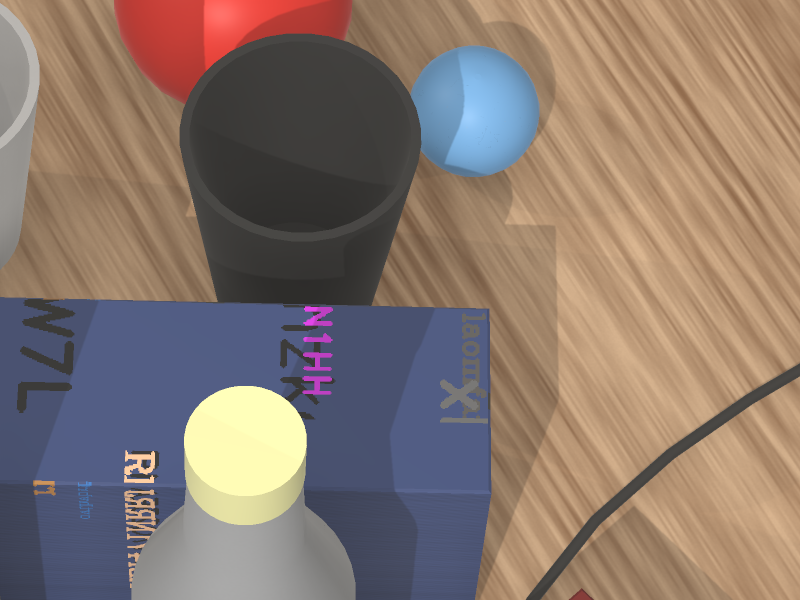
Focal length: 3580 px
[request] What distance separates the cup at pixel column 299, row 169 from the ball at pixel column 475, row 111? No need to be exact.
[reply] about 0.06 m
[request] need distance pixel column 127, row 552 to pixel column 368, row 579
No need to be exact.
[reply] about 0.07 m
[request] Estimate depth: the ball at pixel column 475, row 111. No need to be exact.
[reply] about 1.14 m
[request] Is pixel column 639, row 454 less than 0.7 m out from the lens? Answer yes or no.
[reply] no
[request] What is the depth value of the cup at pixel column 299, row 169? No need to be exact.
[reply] about 1.14 m
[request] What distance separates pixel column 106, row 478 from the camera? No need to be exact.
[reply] about 1.02 m
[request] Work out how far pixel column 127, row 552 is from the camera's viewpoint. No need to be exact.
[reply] about 1.06 m
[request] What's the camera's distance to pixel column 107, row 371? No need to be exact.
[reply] about 1.04 m
